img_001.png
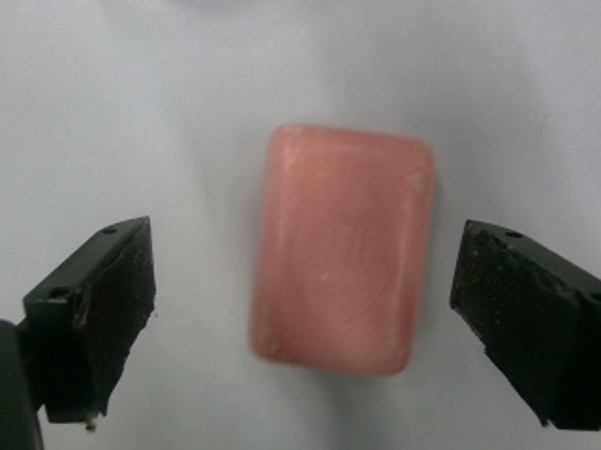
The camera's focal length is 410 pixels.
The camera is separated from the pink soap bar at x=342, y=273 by 12.6 centimetres.
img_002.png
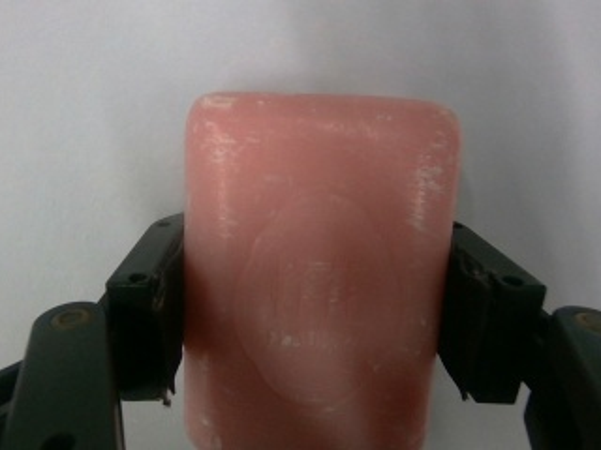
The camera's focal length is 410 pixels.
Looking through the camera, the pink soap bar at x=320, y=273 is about 6.8 centimetres away.
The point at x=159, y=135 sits 9.9 centimetres from the camera.
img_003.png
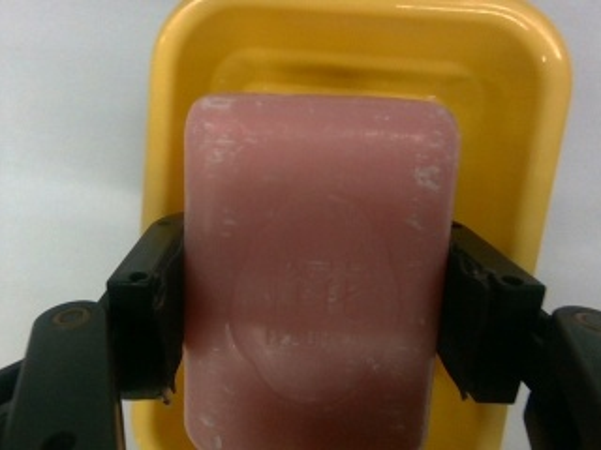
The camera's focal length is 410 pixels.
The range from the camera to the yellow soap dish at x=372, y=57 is 10.5 centimetres.
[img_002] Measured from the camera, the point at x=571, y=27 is 10.5 centimetres away.
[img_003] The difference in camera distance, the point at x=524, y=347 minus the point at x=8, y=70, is -5.6 centimetres.
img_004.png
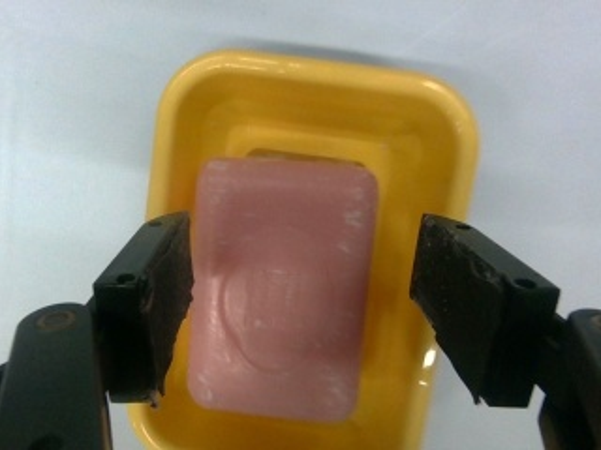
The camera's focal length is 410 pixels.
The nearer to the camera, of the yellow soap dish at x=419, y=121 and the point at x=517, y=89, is the yellow soap dish at x=419, y=121.
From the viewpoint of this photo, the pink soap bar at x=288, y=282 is 11.4 centimetres away.
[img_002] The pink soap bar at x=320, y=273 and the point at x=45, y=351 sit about 4.2 centimetres from each other.
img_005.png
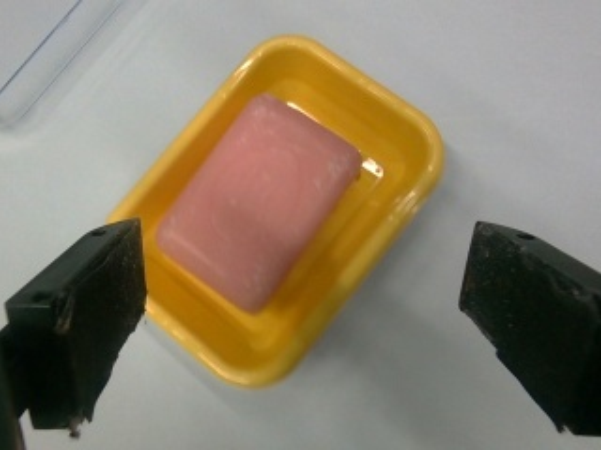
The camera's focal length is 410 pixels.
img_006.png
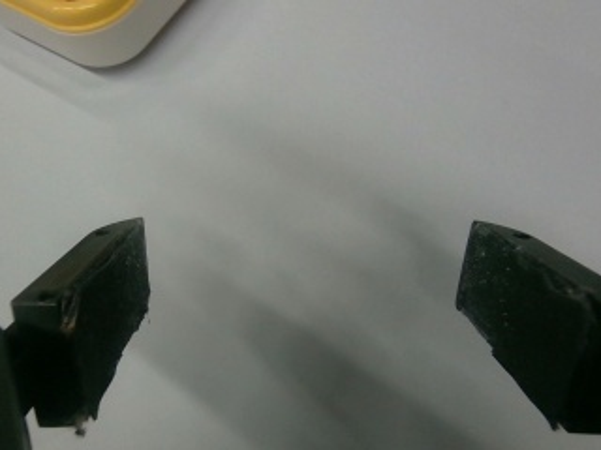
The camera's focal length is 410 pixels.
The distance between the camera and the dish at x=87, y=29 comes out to 14.6 centimetres.
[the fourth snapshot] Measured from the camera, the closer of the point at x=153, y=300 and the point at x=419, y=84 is the point at x=153, y=300.
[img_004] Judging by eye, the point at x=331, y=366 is 11.8 centimetres from the camera.
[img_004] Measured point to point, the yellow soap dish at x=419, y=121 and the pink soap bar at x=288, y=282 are 6.2 centimetres apart.
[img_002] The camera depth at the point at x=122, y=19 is 9.3 centimetres.
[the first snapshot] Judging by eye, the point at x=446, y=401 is 16.3 centimetres from the camera.
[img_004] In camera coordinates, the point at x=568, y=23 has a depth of 15.0 centimetres.
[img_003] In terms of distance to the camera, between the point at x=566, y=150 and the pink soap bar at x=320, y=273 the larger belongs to the point at x=566, y=150.
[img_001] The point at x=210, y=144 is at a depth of 15.1 centimetres.
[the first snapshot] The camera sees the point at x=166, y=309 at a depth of 15.2 centimetres.
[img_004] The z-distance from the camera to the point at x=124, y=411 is 16.2 centimetres.
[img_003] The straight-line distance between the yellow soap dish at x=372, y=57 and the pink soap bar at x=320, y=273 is 6.3 centimetres.
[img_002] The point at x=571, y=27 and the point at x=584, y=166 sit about 3.4 centimetres from each other.
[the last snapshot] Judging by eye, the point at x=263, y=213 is 15.4 centimetres from the camera.
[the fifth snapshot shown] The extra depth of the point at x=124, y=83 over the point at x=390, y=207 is 3.9 centimetres.
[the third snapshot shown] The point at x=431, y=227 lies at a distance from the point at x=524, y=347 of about 2.4 centimetres.
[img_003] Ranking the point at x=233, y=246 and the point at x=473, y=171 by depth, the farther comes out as the point at x=473, y=171.
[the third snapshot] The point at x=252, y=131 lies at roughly 6.5 centimetres from the camera.
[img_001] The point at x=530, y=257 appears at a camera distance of 8.3 centimetres.
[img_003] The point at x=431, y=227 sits 7.0 centimetres from the camera.
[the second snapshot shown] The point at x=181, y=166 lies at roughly 10.1 centimetres from the camera.
